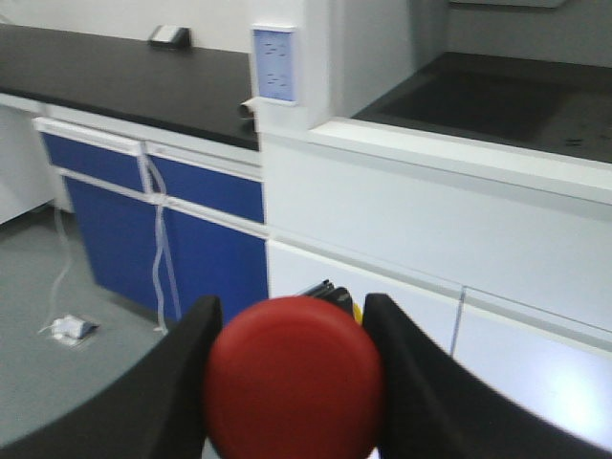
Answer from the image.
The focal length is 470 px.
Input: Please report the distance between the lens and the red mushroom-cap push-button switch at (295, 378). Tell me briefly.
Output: Estimated at 0.089 metres.
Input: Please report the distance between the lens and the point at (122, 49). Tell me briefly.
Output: Estimated at 1.723 metres.
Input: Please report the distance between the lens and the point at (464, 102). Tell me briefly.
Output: Estimated at 0.808 metres.
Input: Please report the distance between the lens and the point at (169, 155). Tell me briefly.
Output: Estimated at 1.138 metres.
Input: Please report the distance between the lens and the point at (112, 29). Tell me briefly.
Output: Estimated at 1.930 metres.
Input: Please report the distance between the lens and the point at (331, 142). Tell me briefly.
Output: Estimated at 0.699 metres.
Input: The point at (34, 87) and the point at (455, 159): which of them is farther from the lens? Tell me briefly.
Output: The point at (34, 87).
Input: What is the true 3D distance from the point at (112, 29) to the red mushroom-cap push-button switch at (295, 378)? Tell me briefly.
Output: roughly 2.125 metres
